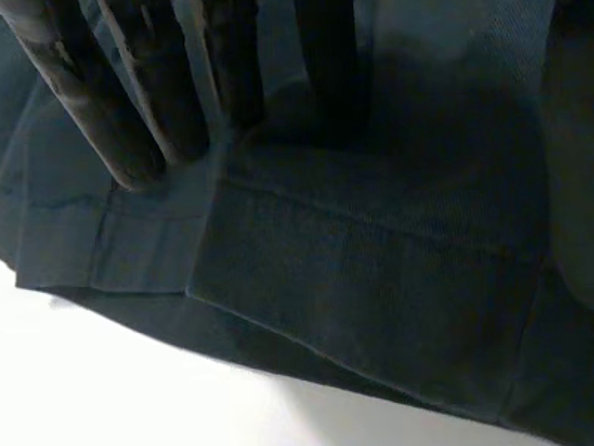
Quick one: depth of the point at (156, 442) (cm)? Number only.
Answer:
26.3
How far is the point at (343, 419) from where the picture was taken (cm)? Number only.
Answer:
23.0
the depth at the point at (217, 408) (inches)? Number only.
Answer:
10.1
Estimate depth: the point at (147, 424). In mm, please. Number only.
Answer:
268
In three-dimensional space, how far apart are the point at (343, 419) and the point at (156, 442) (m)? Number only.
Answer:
0.092
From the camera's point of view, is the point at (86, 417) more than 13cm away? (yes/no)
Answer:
yes
